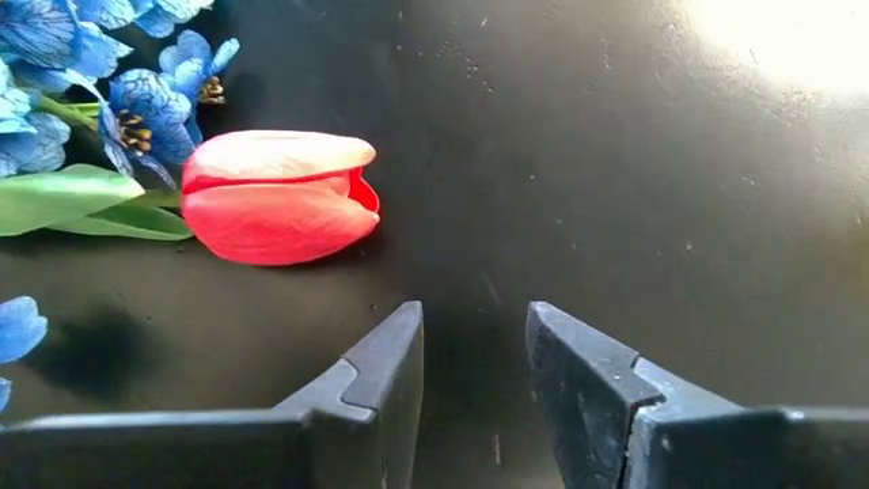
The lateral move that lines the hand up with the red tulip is 5 cm to the left.
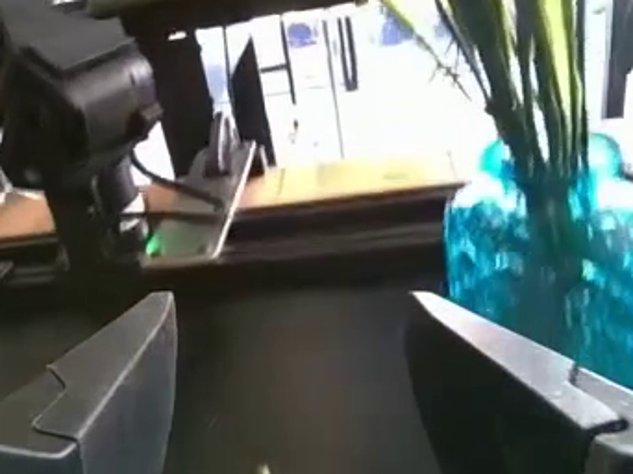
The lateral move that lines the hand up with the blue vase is 7 cm to the right.
